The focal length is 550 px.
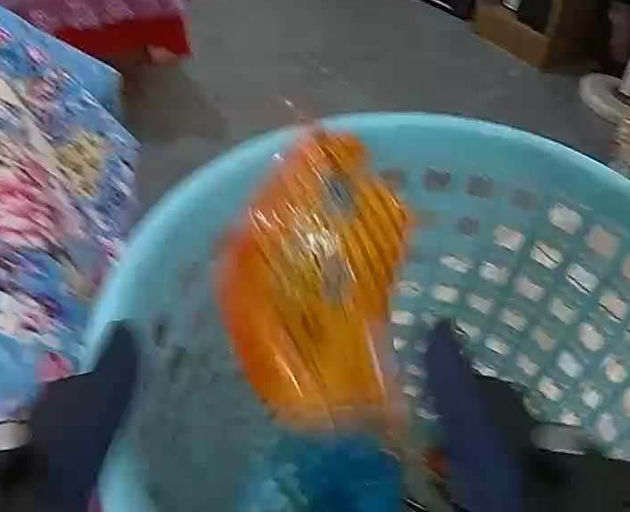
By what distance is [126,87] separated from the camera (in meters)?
1.09

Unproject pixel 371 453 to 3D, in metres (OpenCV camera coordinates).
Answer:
(0.034, 0.118, 0.316)

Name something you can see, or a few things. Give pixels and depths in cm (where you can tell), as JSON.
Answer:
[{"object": "orange snack bag", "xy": [315, 286]}, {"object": "light blue plastic basket", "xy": [593, 197], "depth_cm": 24.2}]

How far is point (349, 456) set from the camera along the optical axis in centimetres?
31.5

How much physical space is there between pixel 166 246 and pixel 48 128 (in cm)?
20.5

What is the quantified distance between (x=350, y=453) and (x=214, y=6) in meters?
1.60

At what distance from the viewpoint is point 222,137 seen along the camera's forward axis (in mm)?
1097

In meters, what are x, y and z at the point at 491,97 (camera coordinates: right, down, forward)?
(0.459, -0.397, 1.338)

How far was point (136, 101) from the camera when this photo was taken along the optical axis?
1162 millimetres

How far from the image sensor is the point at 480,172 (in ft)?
0.86

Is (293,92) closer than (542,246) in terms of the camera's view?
No

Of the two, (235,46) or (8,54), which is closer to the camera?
(8,54)

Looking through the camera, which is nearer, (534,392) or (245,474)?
(534,392)

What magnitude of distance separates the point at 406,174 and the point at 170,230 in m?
0.12

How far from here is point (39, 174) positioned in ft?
0.82

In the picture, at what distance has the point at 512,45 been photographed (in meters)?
1.54

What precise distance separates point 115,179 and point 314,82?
1.02 meters

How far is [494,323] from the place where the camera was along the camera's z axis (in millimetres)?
310
